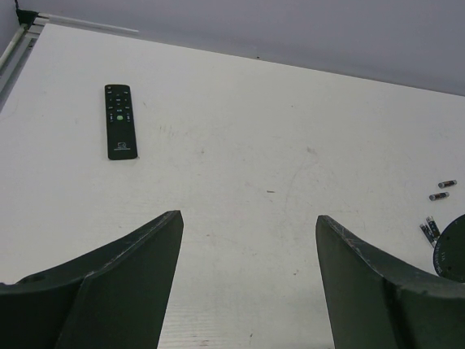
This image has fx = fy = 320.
For a 2.6 cm opening, is the remote control at (118, 98) narrow enough? Write 1 for yes and 0 for no.

0

From the camera, how far is the remote control at (118, 98)? Tell me briefly.

It's roughly 51.0 cm from the lens.

